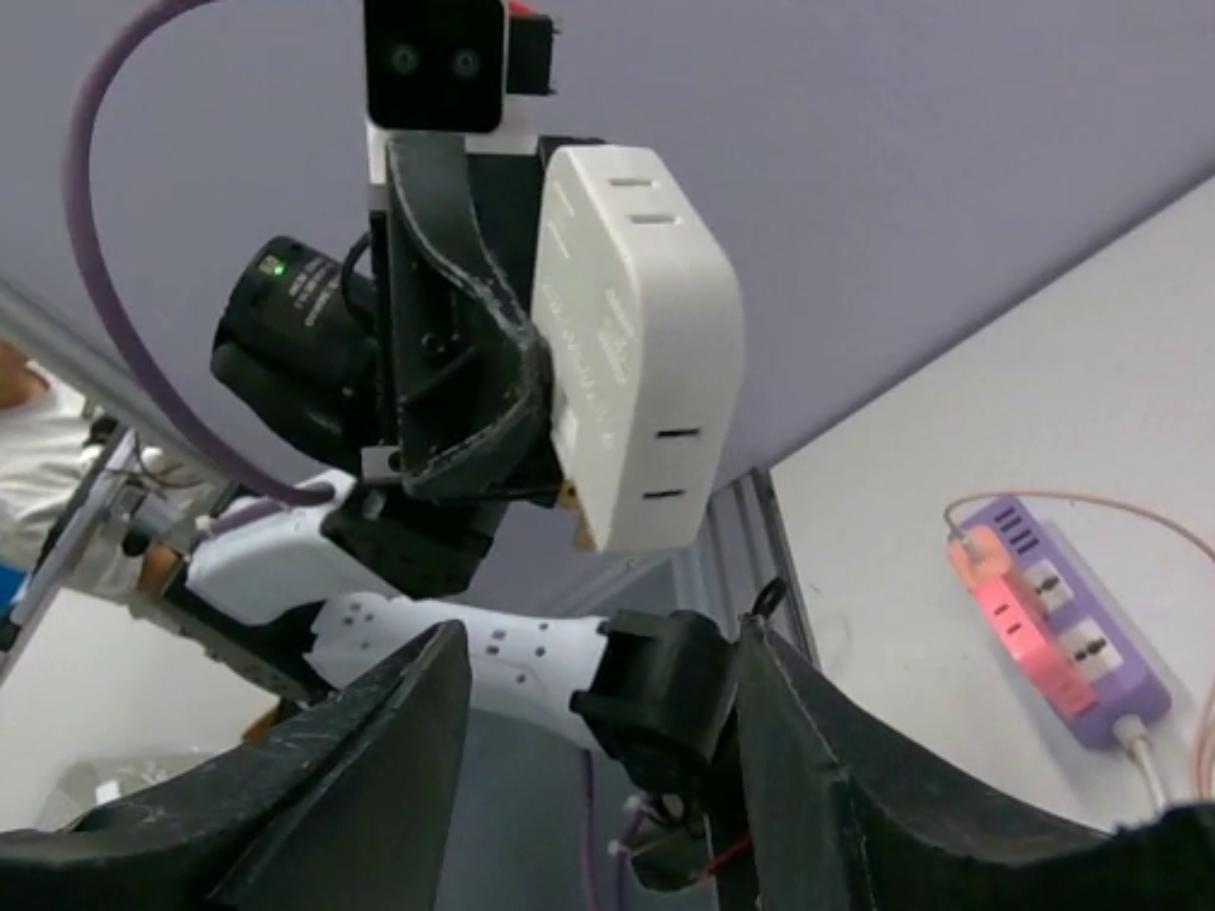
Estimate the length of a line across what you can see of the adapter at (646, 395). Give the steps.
Real size: about 6.9 cm
Edges: (621, 147), (662, 550)
Size in pixels = sqrt((662 - 621)^2 + (550 - 147)^2) = 405 px
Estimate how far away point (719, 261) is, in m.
0.141
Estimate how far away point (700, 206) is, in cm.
66.5
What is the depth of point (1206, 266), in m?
0.613
